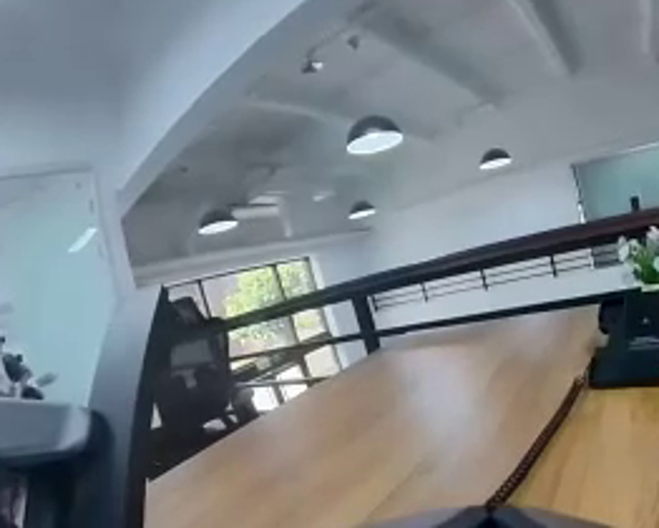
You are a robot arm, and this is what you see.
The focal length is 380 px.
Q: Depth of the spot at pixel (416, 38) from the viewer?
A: 394.9 cm
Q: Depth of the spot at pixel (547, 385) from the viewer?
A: 49.3 cm
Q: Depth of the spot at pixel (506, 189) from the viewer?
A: 583.4 cm
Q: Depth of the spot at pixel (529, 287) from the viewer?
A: 557.0 cm
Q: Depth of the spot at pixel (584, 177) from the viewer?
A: 504.5 cm
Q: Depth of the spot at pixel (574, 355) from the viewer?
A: 56.3 cm
